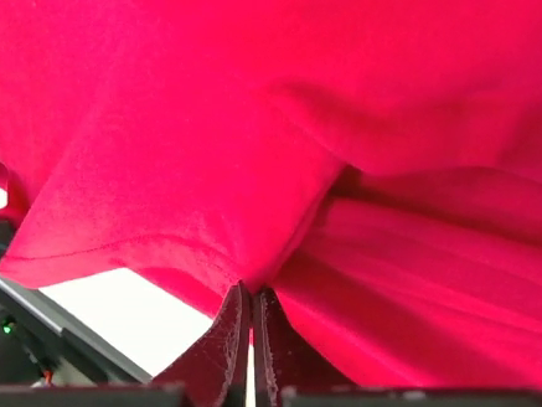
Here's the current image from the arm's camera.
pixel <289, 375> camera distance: 3.2 in
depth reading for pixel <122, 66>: 5.9 in
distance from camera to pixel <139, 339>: 10.7 in
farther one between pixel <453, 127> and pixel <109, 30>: pixel <109, 30>
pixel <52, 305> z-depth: 13.5 in
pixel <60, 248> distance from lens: 7.7 in
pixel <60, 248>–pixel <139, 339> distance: 3.8 in
